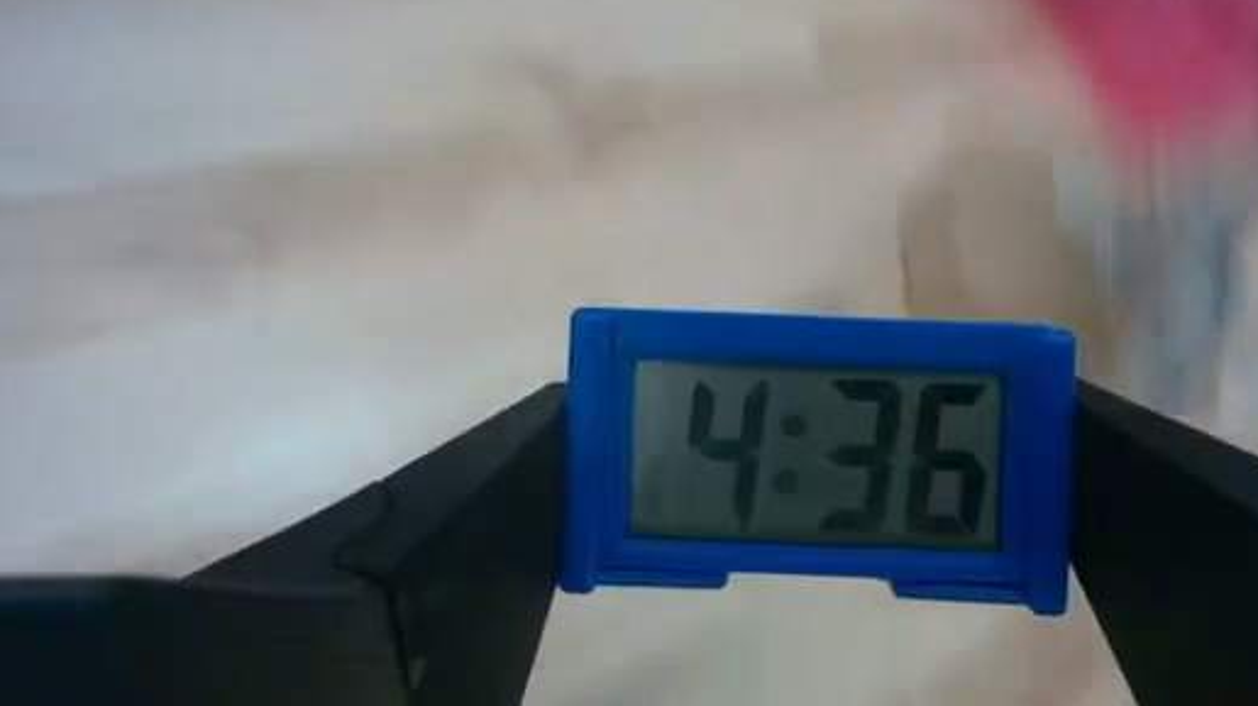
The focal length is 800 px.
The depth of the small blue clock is 9 centimetres.
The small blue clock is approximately 3 centimetres in width.
